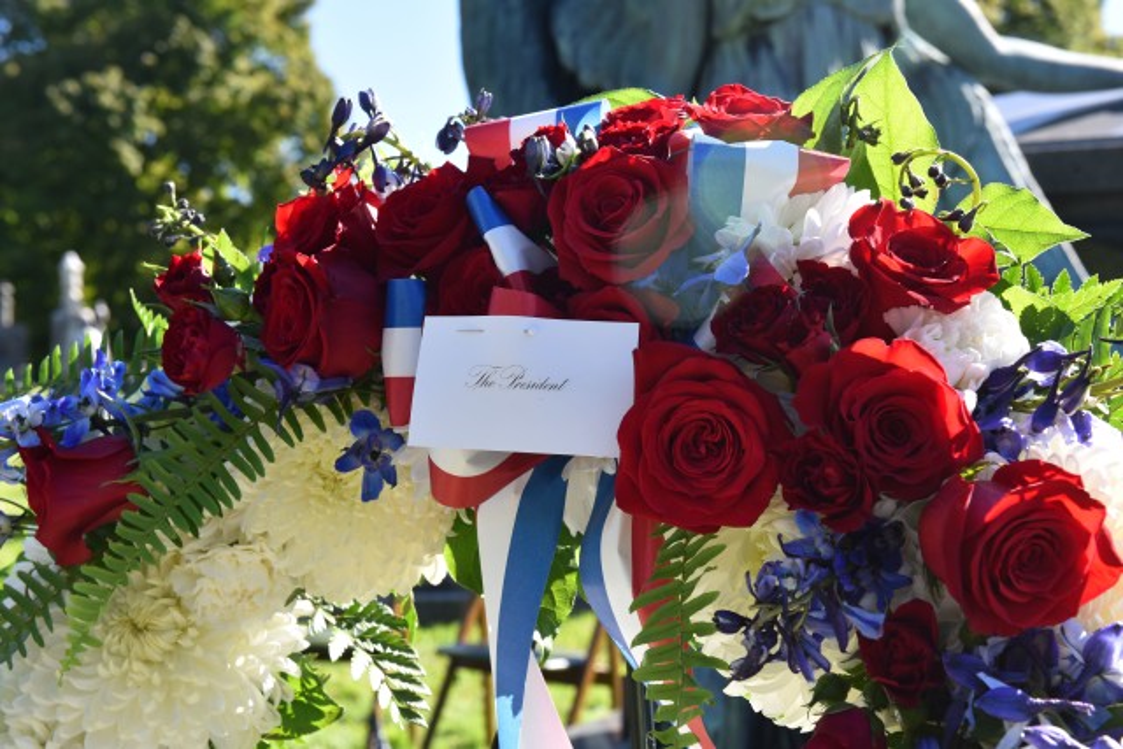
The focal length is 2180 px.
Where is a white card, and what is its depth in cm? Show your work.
Location: (523, 385)
Edge pixels: (414, 388), (634, 383)
Size in the image = √((634 - 414)² + (388 - 383)²) = 220 px
Actual size ≈ 8.9 cm
Depth = focal length × actual size / size in the image = 2180 × 8.9 / 220 = 88.2 cm
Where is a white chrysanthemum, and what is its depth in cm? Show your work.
Location: (343, 521)
Edge pixels: (243, 479), (446, 570)
Size in the image = √((446 - 243)² + (570 - 479)²) = 222 px
Actual size ≈ 10.0 cm
Depth = focal length × actual size / size in the image = 2180 × 10.0 / 222 = 98.2 cm
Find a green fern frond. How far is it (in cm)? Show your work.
Location: (183, 488)
Edge pixels: (64, 667), (271, 393)
Size in the image = √((271 - 64)² + (667 - 393)²) = 343 px
Actual size ≈ 14.7 cm
Depth = focal length × actual size / size in the image = 2180 × 14.7 / 343 = 93.4 cm
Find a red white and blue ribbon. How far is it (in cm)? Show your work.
Location: (750, 174)
Edge pixels: (688, 179), (848, 167)
Size in the image = √((848 - 688)² + (179 - 167)²) = 160 px
Actual size ≈ 6.6 cm
Depth = focal length × actual size / size in the image = 2180 × 6.6 / 160 = 89.9 cm
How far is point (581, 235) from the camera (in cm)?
89.0
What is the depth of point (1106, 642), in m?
0.792
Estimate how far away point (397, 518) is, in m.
0.978
